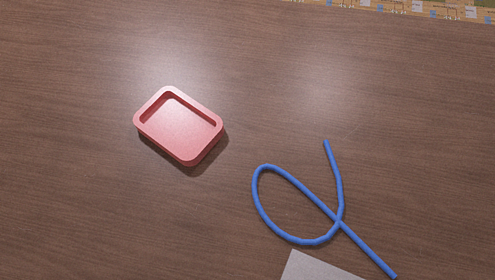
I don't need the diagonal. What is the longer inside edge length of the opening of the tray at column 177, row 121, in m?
0.080 m
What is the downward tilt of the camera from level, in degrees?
63°
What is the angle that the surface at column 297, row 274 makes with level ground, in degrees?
0°
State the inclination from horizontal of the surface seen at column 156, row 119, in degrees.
0°
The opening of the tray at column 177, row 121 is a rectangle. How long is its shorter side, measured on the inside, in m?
0.052 m
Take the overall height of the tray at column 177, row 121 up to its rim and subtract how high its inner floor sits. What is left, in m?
0.009 m
